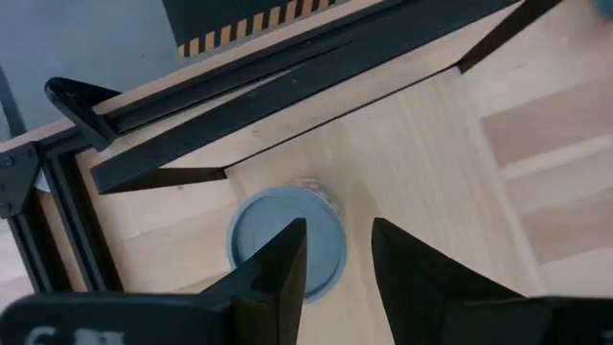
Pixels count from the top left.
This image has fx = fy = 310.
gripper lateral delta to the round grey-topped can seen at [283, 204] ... 2.4 cm to the left
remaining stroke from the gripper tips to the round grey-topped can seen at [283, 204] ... 5.6 cm
